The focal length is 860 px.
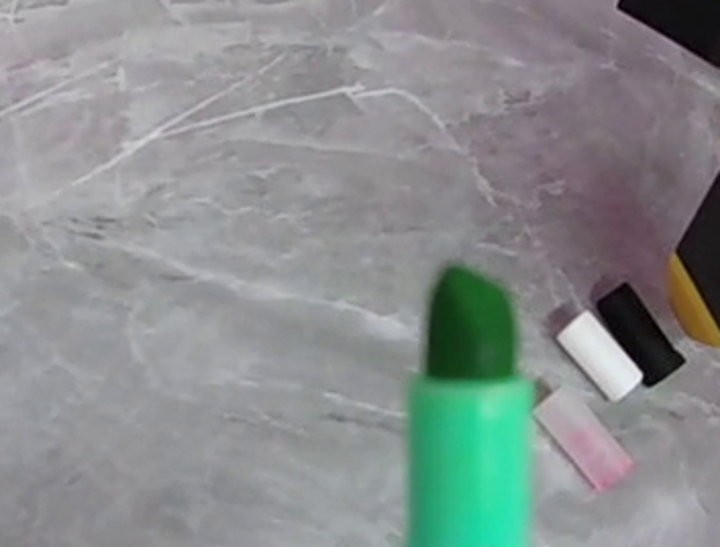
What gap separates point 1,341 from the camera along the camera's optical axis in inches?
9.05

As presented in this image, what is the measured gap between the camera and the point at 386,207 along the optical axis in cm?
30.1

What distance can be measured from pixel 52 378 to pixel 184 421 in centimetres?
4.1

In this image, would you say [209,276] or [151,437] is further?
[209,276]

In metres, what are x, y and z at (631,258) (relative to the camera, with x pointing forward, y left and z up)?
(0.333, -0.108, 0.008)

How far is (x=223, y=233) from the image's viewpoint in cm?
27.3

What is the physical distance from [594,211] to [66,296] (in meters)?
0.207

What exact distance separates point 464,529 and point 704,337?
9.83 inches

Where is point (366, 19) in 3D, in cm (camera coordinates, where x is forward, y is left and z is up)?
(34.6, -0.1, 10.6)

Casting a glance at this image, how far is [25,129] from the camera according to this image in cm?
26.6

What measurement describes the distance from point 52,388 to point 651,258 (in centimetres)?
23.6

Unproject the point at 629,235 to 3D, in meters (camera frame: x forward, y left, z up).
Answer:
(0.338, -0.109, 0.017)

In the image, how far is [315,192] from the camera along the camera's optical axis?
0.293 metres

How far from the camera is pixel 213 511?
8.97 inches

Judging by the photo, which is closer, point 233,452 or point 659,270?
point 233,452

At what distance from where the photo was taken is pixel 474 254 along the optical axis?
0.304m

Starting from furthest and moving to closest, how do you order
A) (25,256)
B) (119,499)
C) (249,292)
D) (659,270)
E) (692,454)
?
(659,270)
(692,454)
(249,292)
(25,256)
(119,499)

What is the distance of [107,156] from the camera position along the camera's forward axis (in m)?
0.271

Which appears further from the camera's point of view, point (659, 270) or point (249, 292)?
point (659, 270)

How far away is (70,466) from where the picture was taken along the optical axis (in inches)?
8.67

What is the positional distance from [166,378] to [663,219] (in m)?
0.223

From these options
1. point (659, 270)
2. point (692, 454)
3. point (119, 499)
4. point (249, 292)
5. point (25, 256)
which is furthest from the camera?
point (659, 270)

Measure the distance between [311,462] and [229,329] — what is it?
0.047m
